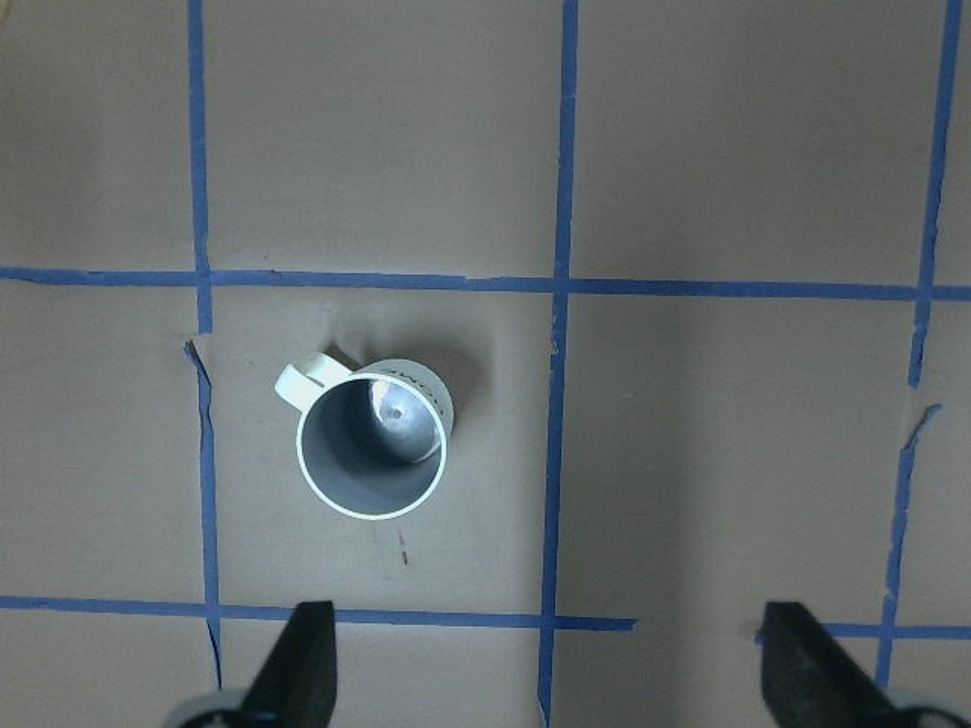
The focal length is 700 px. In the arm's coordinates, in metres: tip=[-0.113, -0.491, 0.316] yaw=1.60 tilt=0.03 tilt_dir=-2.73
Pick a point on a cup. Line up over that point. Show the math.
Cup: at (375, 423)
Where the gripper would land: (516, 409)
Gap right in the picture ≈ -0.098 m
Gap up in the picture ≈ -0.008 m
Picture right, in the arm's axes = (cos(yaw), sin(yaw)) = (cos(1.60), sin(1.60)) = (-0.029, 1.000)
Picture up, in the arm's axes = (-sin(yaw), cos(yaw)) = (-1.000, -0.029)
Move = gap right × picture right + gap up × picture up = -0.098 × (-0.029, 1.000) + (-0.008) × (-1.000, -0.029) = (0.011, -0.098) m
Target = tip + move = (-0.113, -0.491) + (0.011, -0.098) = (-0.102, -0.589) m
Distance to move = √(0.011² + (-0.098)²) = 0.099 m
Lined up already (within 0.02 m)? 0.099 ≥ 0.02, so no
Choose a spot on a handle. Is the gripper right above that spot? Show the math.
Handle: at (305, 379)
Where the gripper would land: (516, 409)
Gap right in the picture ≈ -0.122 m
Gap up in the picture ≈ 0.032 m
Picture right, in the arm's axes = (cos(yaw), sin(yaw)) = (cos(1.60), sin(1.60)) = (-0.029, 1.000)
Picture up, in the arm's axes = (-sin(yaw), cos(yaw)) = (-1.000, -0.029)
Move = gap right × picture right + gap up × picture up = -0.122 × (-0.029, 1.000) + 0.032 × (-1.000, -0.029) = (-0.028, -0.123) m
Target = tip + move = (-0.113, -0.491) + (-0.028, -0.123) = (-0.141, -0.614) m
Distance to move = √((-0.028)² + (-0.123)²) = 0.126 m
Lined up (within 0.02 m)? 0.126 ≥ 0.02, so no
